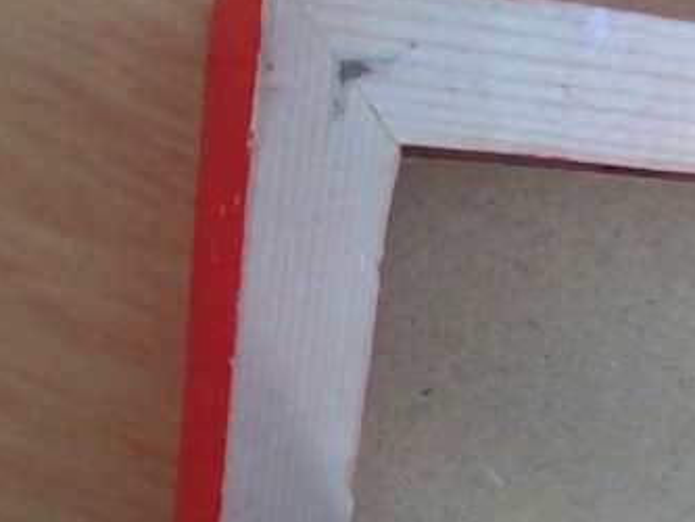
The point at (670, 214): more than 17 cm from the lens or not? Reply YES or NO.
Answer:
NO.
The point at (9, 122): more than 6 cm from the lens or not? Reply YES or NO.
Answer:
YES.
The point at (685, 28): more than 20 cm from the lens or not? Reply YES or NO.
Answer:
NO.
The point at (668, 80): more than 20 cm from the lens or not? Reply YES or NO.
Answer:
NO.
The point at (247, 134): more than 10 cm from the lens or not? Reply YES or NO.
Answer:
NO.
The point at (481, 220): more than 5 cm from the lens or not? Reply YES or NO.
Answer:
YES.
